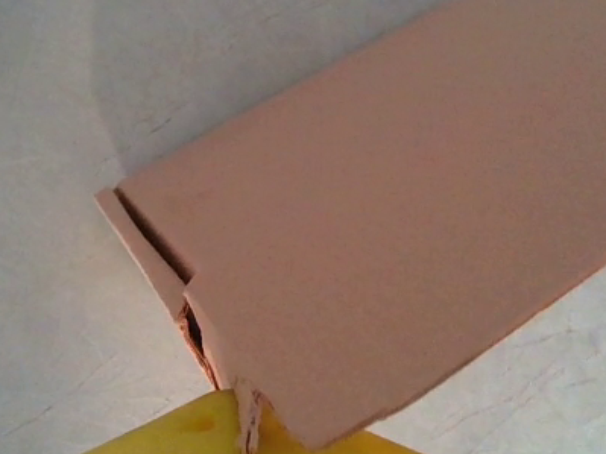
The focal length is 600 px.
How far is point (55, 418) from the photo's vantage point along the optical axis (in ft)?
0.641

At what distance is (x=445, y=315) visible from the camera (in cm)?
8.3

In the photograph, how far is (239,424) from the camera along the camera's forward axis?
79 mm

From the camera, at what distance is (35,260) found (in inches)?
7.37

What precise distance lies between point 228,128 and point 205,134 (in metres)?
0.012

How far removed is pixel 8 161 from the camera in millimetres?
181

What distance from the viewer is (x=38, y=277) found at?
7.41 inches

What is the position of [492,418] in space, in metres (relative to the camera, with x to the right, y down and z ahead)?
(0.078, 0.079, 0.257)

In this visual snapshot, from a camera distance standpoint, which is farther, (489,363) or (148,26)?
(489,363)

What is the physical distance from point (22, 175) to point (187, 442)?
0.140m

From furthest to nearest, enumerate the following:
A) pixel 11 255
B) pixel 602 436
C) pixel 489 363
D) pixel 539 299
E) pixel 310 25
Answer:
pixel 602 436 → pixel 489 363 → pixel 310 25 → pixel 11 255 → pixel 539 299

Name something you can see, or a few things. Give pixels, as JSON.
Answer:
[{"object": "box", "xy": [448, 217]}]

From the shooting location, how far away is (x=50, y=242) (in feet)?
0.618

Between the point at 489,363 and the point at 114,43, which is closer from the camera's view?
the point at 114,43

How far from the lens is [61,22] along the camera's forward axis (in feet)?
0.596

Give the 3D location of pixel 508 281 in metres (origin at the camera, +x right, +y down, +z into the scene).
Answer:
(0.028, 0.007, 0.085)

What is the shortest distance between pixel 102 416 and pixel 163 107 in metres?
0.108

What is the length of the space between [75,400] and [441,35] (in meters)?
0.169
